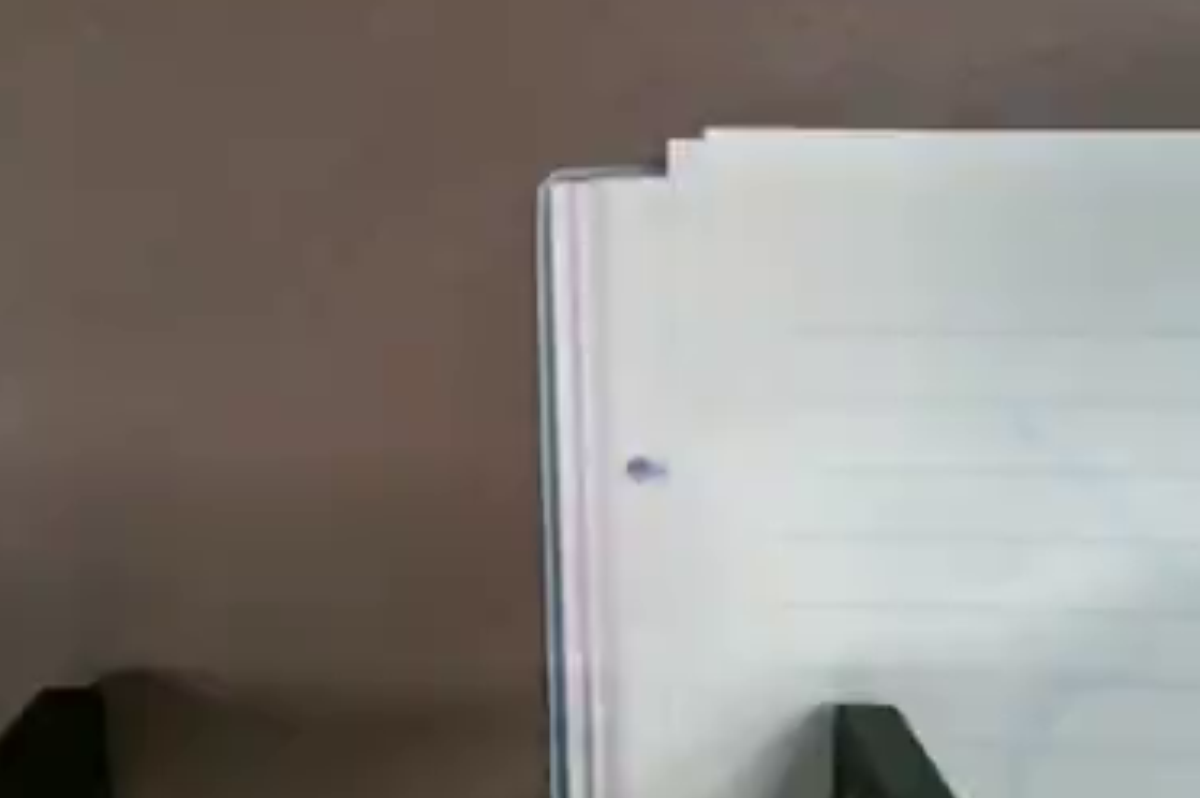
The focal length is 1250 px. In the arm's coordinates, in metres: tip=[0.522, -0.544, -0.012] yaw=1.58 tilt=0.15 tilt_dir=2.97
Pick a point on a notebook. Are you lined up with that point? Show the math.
Notebook: at (1134, 455)
Going straight down, the gripper lands at: (477, 715)
Error right in the image ≈ 0.075 m
Error up in the image ≈ 0.033 m
Image right, in the arm's axes = (cos(yaw), sin(yaw)) = (cos(1.58), sin(1.58)) = (-0.009, 1.000)
Image up, in the arm's axes = (-sin(yaw), cos(yaw)) = (-1.000, -0.009)
Move = error right × image right + error up × image up = 0.075 × (-0.009, 1.000) + 0.033 × (-1.000, -0.009) = (-0.034, 0.075) m
Target = tip + move = (0.522, -0.544) + (-0.034, 0.075) = (0.488, -0.469) m
Distance to move = √((-0.034)² + 0.075²) = 0.082 m
Lined up (within 0.02 m)? 0.082 ≥ 0.02, so no
